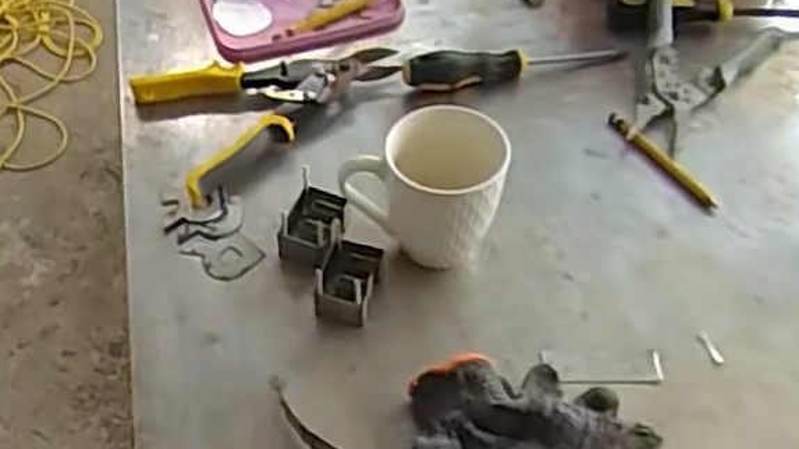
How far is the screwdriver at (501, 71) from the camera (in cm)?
78.0
